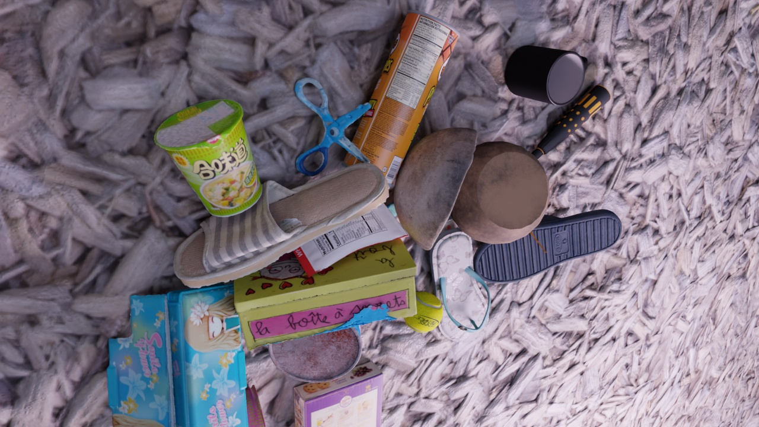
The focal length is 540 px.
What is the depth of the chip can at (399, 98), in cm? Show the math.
Opposite edges: (435, 18), (371, 163)
Physical size across the line of sight ~ 20.9 cm
Size in pixels = sqrt((435 - 371)**2 + (163 - 18)**2) = 158 px
Depth = focal length * physical size / size in pixels = 540 * 20.9 / 158 = 71.4 cm
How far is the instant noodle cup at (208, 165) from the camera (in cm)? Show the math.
Opposite edges: (198, 103), (226, 216)
Physical size across the line of sight ~ 13.3 cm
Size in pixels = sqrt((226 - 198)**2 + (216 - 103)**2) = 116 px
Depth = focal length * physical size / size in pixels = 540 * 13.3 / 116 = 61.9 cm
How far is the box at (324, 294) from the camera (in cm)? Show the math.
Opposite edges: (234, 307), (416, 268)
Physical size across the line of sight ~ 23.9 cm
Size in pixels = sqrt((416 - 234)**2 + (307 - 268)**2) = 186 px
Depth = focal length * physical size / size in pixels = 540 * 23.9 / 186 = 69.4 cm
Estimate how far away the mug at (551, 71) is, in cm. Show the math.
Opposite edges: (506, 64), (583, 82)
Physical size across the line of sight ~ 12.1 cm
Size in pixels = sqrt((583 - 506)**2 + (82 - 64)**2) = 79 px
Depth = focal length * physical size / size in pixels = 540 * 12.1 / 79 = 82.7 cm
